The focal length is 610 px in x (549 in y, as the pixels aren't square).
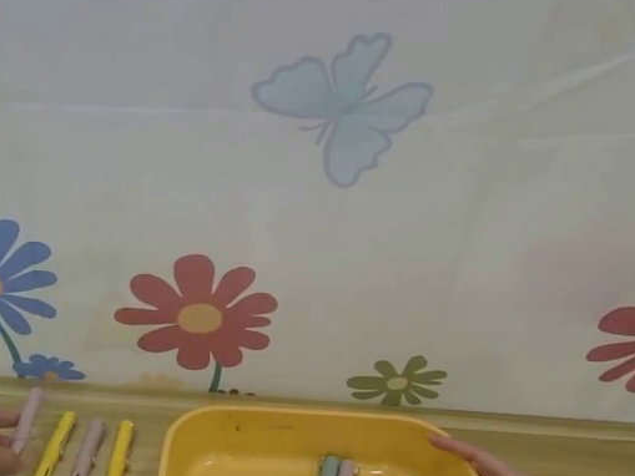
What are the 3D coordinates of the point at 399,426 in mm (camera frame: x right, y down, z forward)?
(70, 182, 547)

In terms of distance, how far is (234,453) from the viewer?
1.679 feet

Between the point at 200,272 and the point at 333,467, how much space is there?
0.734 feet

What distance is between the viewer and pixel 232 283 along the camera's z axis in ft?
1.782

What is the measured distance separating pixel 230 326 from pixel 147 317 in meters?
0.080

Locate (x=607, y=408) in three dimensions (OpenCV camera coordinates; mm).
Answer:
(282, 191, 670)

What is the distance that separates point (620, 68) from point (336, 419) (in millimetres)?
354

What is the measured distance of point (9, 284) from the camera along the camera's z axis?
51.4 cm

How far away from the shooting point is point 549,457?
0.606m

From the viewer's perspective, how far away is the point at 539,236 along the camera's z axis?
54.1 centimetres

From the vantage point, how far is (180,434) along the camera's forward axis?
19.70 inches

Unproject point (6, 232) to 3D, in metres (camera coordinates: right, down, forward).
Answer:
(-0.262, -0.008, 0.482)

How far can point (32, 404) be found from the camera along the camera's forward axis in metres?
0.491

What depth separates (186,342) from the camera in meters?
0.580

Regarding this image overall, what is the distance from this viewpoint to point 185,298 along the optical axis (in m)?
0.549
